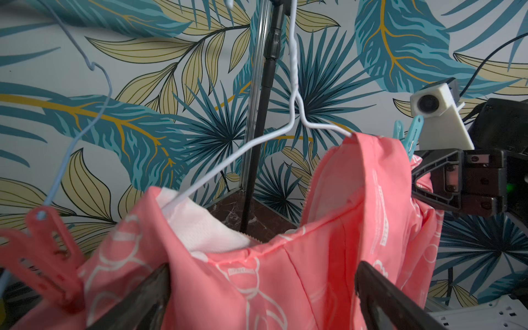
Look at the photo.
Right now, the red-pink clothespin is 10.9 centimetres from the gripper tips.
